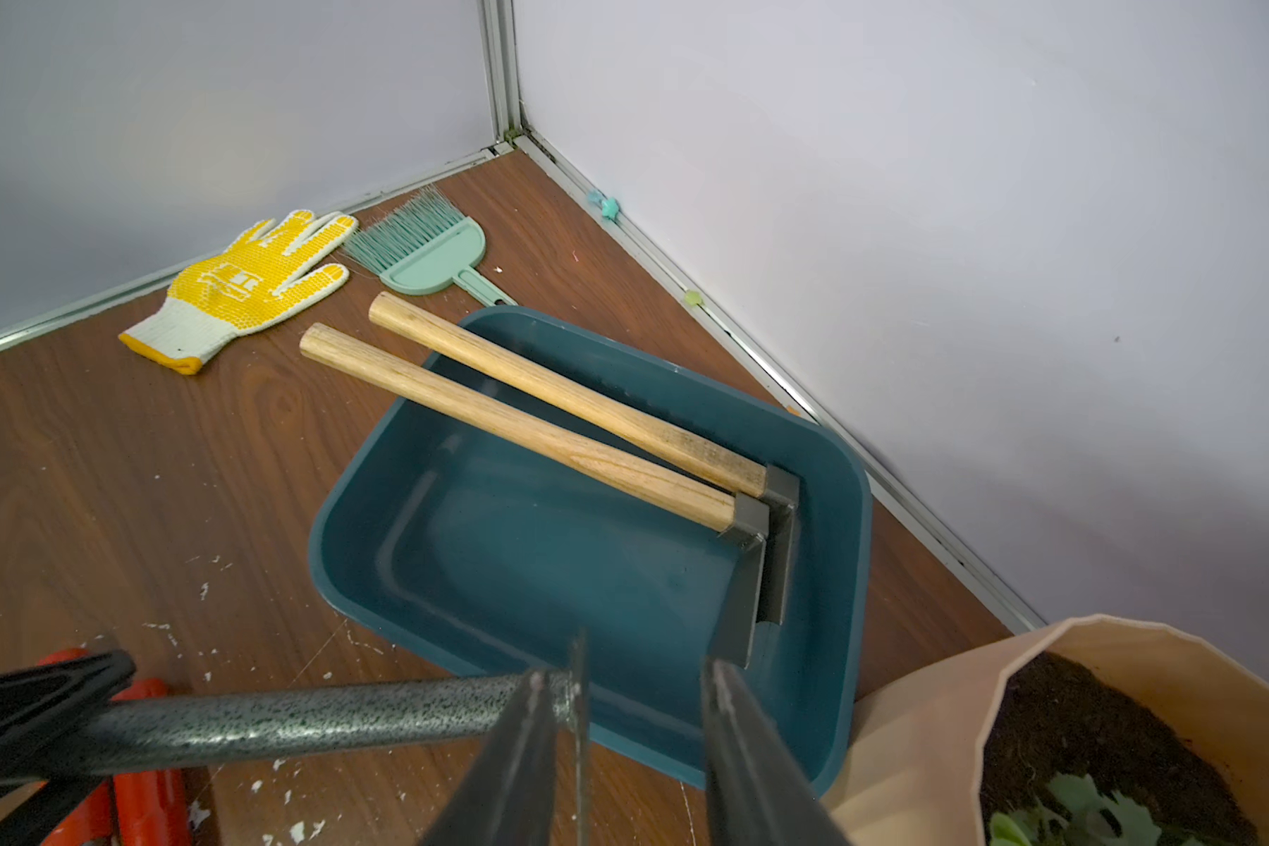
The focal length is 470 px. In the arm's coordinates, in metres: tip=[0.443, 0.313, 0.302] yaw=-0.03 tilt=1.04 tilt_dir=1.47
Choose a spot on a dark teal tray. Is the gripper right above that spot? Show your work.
Dark teal tray: at (503, 557)
Where the gripper would land: (577, 740)
Offset right in the picture ≈ -0.064 m
Offset up in the picture ≈ 0.115 m
Picture right, in the arm's axes = (cos(yaw), sin(yaw)) = (cos(-0.03), sin(-0.03)) = (1.000, -0.030)
Picture up, in the arm's axes = (-sin(yaw), cos(yaw)) = (0.030, 1.000)
Move = offset right × picture right + offset up × picture up = -0.064 × (1.000, -0.030) + 0.115 × (0.030, 1.000) = (-0.061, 0.117) m
New position = tip + move = (0.443, 0.313) + (-0.061, 0.117) = (0.382, 0.430) m
Length of the move = √((-0.061)² + 0.117²) = 0.132 m
Lined up (within 0.02 m)? 0.132 ≥ 0.02, so no
